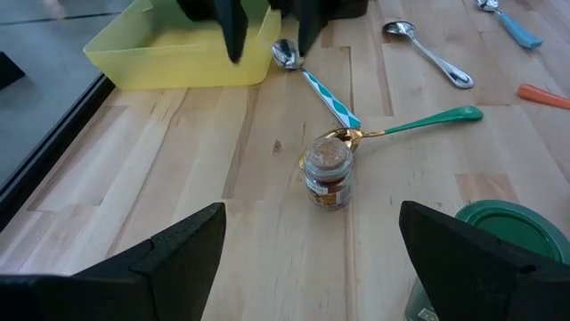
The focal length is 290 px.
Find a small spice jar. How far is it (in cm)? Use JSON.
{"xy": [327, 154], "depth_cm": 22.2}
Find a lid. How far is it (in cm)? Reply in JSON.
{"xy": [505, 218], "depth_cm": 12.3}
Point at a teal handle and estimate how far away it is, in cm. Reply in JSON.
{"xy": [466, 112], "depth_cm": 29.4}
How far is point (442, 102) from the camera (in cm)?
32.3
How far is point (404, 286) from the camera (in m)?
0.209
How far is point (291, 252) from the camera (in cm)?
23.8
